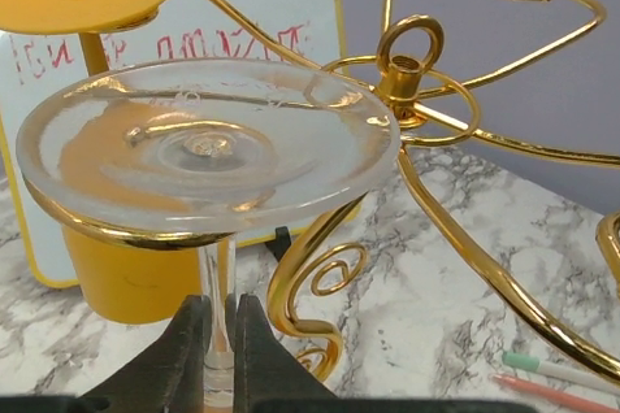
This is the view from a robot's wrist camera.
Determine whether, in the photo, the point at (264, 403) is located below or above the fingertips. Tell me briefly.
In the photo, the point at (264, 403) is below the fingertips.
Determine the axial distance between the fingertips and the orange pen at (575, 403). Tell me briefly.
That'd be 101 millimeters.
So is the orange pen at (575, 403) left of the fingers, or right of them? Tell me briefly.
The answer is right.
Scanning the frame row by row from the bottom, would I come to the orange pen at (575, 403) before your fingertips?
Yes.
